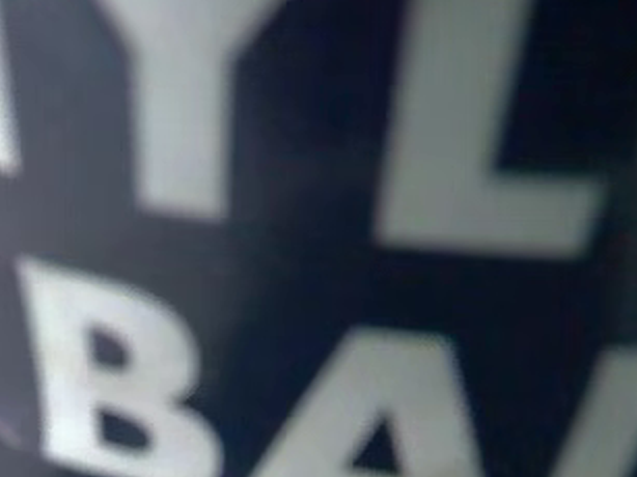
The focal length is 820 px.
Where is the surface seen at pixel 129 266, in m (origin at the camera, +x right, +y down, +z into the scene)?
(-0.009, 0.001, 0.039)

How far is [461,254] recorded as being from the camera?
0.038 m

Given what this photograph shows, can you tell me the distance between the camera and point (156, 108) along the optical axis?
3.5 cm

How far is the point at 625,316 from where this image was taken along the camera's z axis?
4.0 cm

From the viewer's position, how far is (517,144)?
3.6 centimetres

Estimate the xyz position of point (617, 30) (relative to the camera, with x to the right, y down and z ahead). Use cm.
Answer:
(1.2, -0.8, 3.5)

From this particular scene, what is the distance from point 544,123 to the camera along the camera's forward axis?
36mm

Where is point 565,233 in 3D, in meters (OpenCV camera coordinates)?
(0.011, 0.000, 0.038)

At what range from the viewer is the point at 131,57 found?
3.5 cm

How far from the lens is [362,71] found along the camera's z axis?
0.113ft

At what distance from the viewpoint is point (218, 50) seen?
34 millimetres

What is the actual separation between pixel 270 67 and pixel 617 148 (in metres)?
0.015

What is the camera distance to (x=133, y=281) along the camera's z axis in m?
0.039

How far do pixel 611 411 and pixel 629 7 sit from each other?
1.9cm

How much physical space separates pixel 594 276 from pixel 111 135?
0.023 metres
